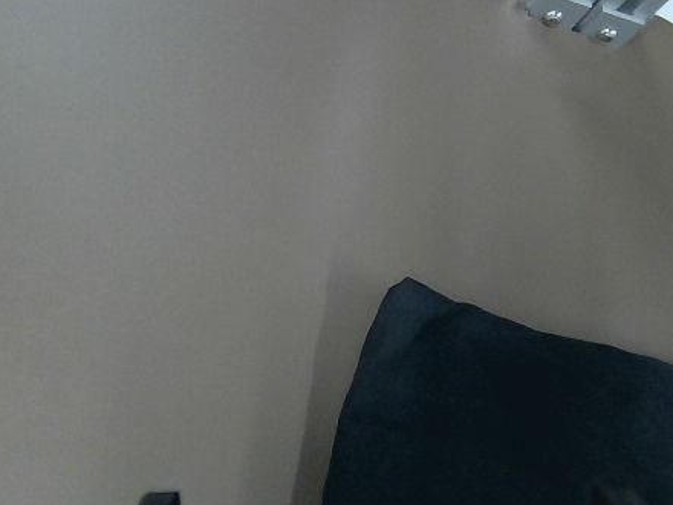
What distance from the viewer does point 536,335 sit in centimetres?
31.9

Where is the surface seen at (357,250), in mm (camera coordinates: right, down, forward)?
(9, -1, 319)

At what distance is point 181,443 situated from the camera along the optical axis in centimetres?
27.2

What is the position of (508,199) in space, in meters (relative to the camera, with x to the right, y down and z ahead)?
(0.084, -0.026, 0.350)

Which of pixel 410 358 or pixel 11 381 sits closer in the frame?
pixel 11 381

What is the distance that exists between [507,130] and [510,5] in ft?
0.260

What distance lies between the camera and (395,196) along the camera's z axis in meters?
0.334

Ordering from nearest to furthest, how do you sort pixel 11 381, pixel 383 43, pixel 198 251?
1. pixel 11 381
2. pixel 198 251
3. pixel 383 43

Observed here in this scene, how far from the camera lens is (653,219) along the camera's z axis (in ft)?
1.213

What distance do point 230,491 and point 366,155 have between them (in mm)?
162

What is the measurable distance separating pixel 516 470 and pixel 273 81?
205mm

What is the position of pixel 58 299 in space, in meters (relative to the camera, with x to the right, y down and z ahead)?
(-0.109, 0.018, 0.278)

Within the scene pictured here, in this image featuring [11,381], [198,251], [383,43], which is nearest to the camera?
[11,381]

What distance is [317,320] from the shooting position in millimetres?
304

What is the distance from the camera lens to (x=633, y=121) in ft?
1.274

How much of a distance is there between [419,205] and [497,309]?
0.197ft

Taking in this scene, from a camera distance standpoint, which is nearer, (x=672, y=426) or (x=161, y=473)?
(x=161, y=473)

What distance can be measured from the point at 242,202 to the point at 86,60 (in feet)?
0.310

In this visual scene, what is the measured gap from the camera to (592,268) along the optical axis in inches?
13.76

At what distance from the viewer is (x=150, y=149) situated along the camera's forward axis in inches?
12.18

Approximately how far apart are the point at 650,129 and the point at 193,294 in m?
0.264

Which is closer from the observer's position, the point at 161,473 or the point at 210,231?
the point at 161,473

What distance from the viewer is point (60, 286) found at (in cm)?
28.0
